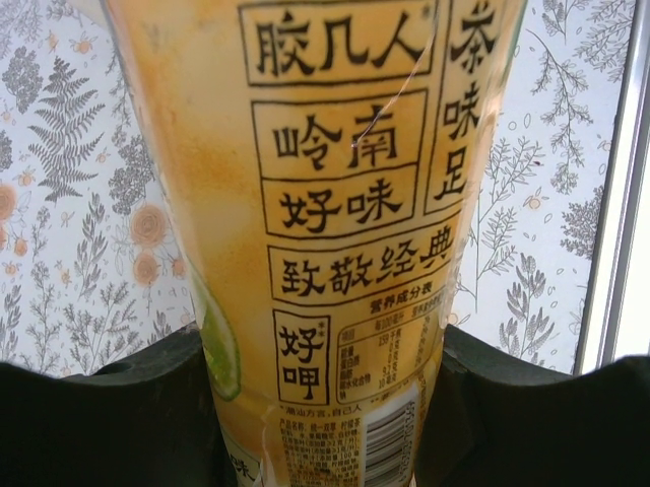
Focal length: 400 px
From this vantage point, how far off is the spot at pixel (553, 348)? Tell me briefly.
Somewhere near 29.1 cm.
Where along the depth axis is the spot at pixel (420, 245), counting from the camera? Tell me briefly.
Depth: 6.2 cm.
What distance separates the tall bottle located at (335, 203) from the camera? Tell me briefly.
5.4 cm from the camera.
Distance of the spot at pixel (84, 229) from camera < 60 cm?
Yes.
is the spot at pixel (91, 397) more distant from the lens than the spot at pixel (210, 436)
No.
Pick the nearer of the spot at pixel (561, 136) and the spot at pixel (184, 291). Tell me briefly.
That's the spot at pixel (561, 136).
